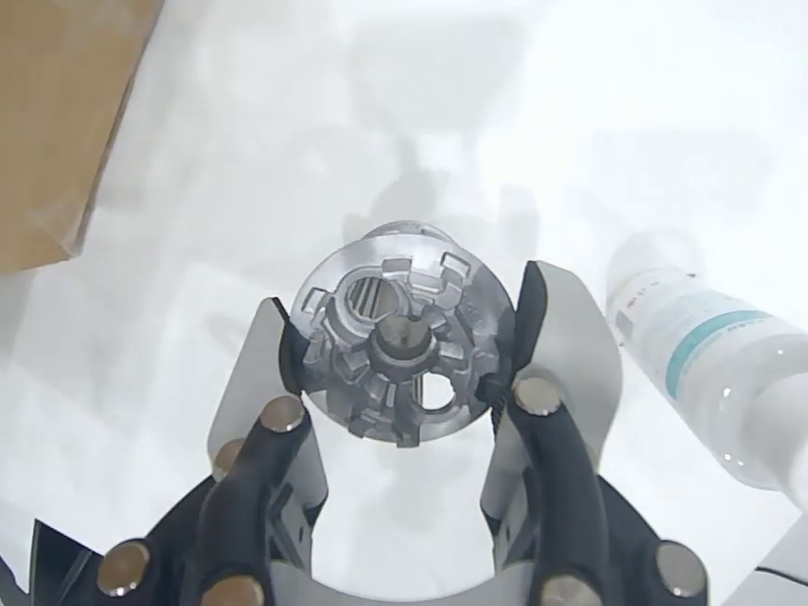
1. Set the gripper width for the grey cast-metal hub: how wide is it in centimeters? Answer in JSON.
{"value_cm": 5.5}
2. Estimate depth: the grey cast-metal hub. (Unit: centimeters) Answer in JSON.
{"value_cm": 11.2}
